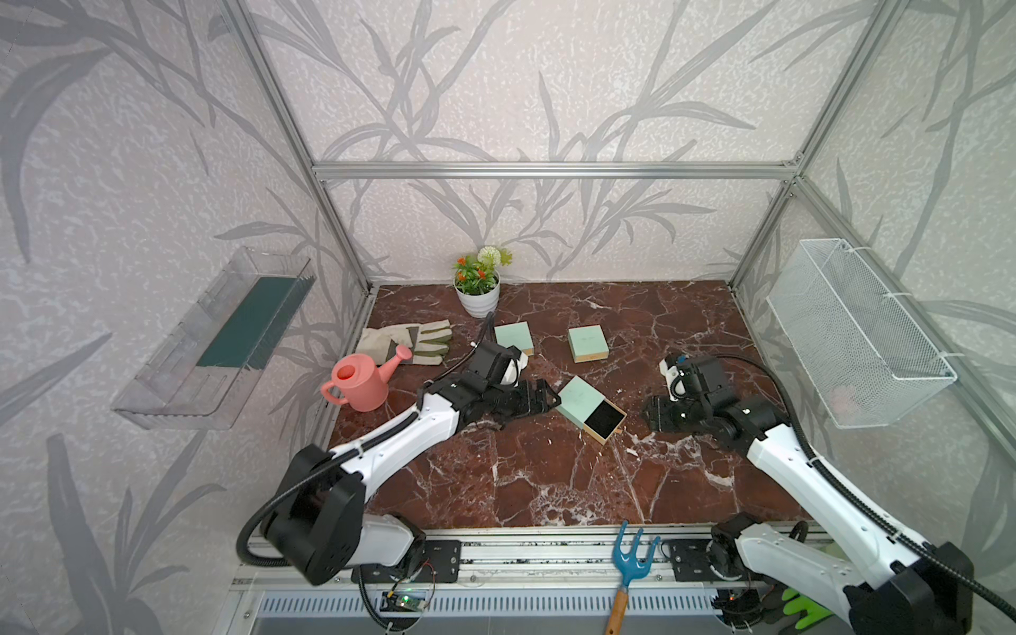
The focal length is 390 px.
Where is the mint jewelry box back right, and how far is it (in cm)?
(588, 344), 105.5 cm
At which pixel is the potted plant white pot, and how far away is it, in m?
(485, 305), 1.100 m
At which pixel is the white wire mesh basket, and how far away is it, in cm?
(871, 359), 63.4 cm
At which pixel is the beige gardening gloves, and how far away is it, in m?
(428, 342), 1.084 m
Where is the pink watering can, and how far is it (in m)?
(357, 381), 0.879 m
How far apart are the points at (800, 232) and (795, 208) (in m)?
0.07
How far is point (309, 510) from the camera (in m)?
0.46
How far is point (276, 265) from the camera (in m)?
0.88
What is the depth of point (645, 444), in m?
0.90
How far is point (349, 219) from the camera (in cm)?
108.7
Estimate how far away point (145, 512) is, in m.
0.57
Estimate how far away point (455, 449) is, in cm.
89.7
